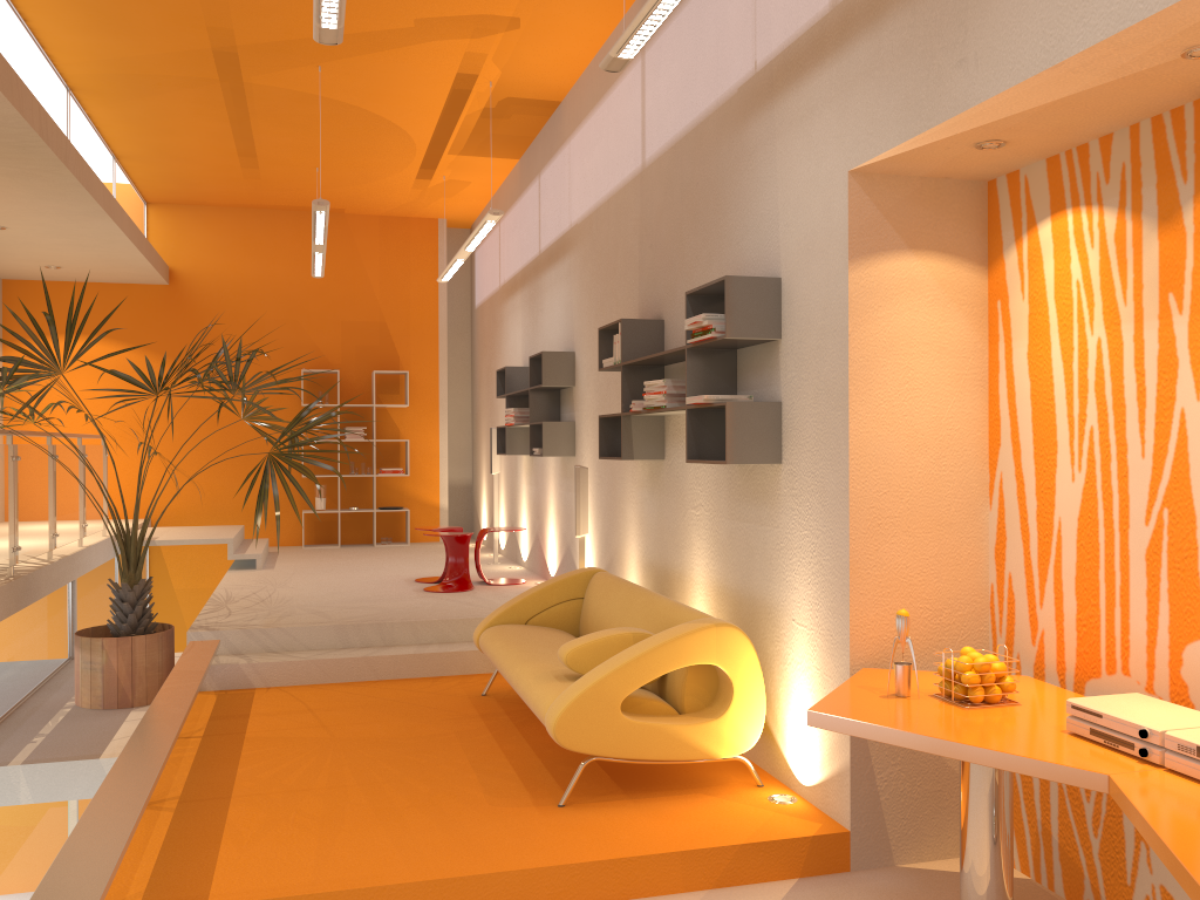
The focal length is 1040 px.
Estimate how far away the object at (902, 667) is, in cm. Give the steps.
Endpoints: (904, 609), (901, 697)
Real size ≈ 28.8 cm
Apparent size = √((904 − 901)² + (697 − 609)²) = 88 px
Distance from the camera = focal length × real size ÷ apparent size = 1040 × 28.8 ÷ 88 = 340.4 cm
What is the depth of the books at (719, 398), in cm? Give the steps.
Endpoints: (685, 400), (753, 397)
Real size ≈ 29.7 cm
Apparent size = √((753 − 685)² + (400 − 397)²) = 68 px
Distance from the camera = focal length × real size ÷ apparent size = 1040 × 29.7 ÷ 68 = 454.2 cm
